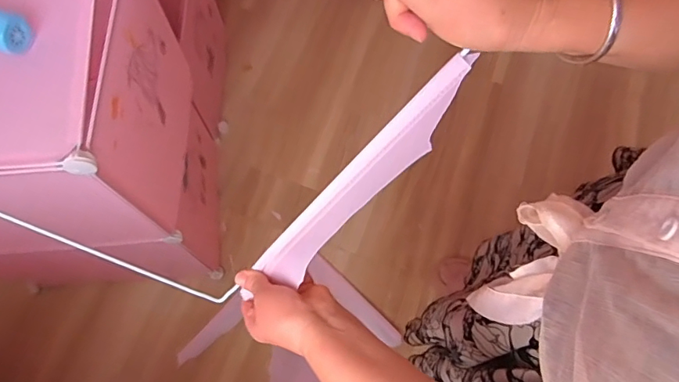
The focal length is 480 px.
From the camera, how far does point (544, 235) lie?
13.47 inches

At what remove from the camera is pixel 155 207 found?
79.1 cm

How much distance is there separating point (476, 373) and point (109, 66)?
0.58 m

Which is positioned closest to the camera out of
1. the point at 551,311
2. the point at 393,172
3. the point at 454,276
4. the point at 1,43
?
the point at 551,311

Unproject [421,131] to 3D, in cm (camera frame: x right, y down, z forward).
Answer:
(5.7, -4.1, 33.2)

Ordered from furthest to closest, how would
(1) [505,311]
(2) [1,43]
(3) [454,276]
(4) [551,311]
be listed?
(3) [454,276] > (2) [1,43] > (1) [505,311] > (4) [551,311]

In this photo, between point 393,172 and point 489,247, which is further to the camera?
point 489,247

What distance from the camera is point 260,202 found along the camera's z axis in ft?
4.53

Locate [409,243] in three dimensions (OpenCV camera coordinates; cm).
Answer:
(18.1, 13.5, 123.4)

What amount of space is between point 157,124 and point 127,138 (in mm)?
141

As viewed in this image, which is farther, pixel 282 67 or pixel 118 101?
pixel 282 67

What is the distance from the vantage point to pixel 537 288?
0.36m

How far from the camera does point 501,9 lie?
0.27 meters

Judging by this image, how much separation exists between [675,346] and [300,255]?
27.2 cm

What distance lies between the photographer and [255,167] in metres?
1.41

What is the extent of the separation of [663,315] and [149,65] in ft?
2.49

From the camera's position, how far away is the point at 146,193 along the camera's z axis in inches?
29.58

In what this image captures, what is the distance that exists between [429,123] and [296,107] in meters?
1.24

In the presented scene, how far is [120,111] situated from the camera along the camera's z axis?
0.65 meters

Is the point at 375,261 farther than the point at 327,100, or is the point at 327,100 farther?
the point at 327,100

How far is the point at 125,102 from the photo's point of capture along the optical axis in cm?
66.7

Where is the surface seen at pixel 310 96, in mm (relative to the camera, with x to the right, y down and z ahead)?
(-93, -299, 1511)

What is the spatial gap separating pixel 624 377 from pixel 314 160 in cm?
132.6
